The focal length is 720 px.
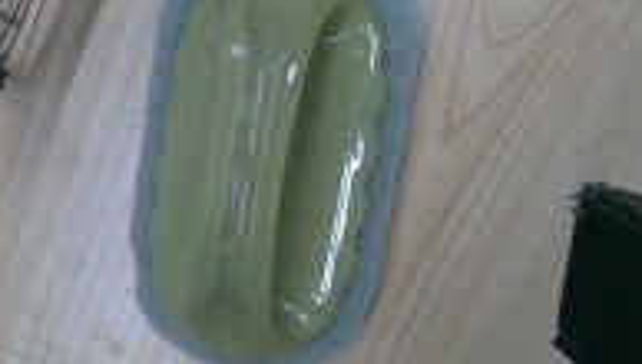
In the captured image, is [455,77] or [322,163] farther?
[455,77]

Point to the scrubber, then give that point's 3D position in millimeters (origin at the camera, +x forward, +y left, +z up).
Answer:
[273, 137], at (180, 13, 11)

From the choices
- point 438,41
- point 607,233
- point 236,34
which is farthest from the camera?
point 438,41

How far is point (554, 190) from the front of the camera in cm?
23.2

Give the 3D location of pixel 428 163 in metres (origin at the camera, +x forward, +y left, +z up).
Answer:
(0.234, -0.032, 0.006)

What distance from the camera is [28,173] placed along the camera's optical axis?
0.24 metres

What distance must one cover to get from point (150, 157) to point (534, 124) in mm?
121

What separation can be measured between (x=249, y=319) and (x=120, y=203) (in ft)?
0.23

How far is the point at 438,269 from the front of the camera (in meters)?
0.24

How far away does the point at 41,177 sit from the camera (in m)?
0.24

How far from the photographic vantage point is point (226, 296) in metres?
0.20

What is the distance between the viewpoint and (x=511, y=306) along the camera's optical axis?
0.24 meters

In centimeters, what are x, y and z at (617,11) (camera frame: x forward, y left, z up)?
(22.6, -8.4, 5.0)

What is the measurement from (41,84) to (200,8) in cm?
7.3

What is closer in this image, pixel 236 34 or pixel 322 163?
pixel 236 34

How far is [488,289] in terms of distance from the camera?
23.7cm

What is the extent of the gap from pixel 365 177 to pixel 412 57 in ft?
0.15

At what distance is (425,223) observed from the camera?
236 mm
